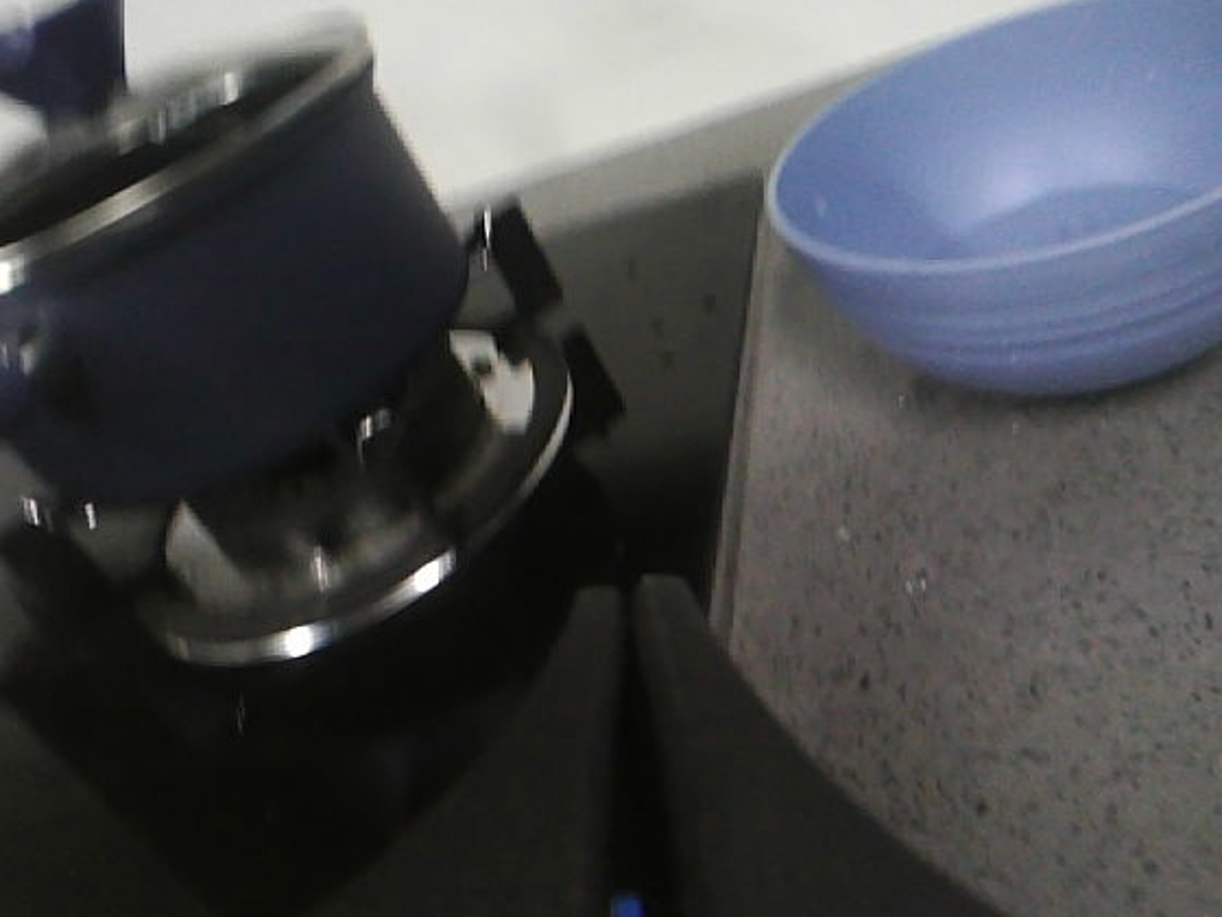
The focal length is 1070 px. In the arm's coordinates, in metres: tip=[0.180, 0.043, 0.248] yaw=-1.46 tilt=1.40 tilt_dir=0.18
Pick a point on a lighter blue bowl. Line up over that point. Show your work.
Lighter blue bowl: pixel (1072, 195)
Spot straight below the gripper: below the image
Gap right in the image ≈ 0.116 m
Gap up in the image ≈ 0.243 m
Image right, in the arm's axes = (cos(yaw), sin(yaw)) = (cos(-1.46), sin(-1.46)) = (0.111, -0.994)
Image up, in the arm's axes = (-sin(yaw), cos(yaw)) = (0.994, 0.111)
Move = gap right × image right + gap up × image up = 0.116 × (0.111, -0.994) + 0.243 × (0.994, 0.111) = (0.254, -0.088) m
Target = tip + move = (0.180, 0.043) + (0.254, -0.088) = (0.434, -0.045) m
Length of the move = √(0.254² + (-0.088)²) = 0.269 m
Lined up before the move (within 0.02 m)? 0.269 ≥ 0.02, so no
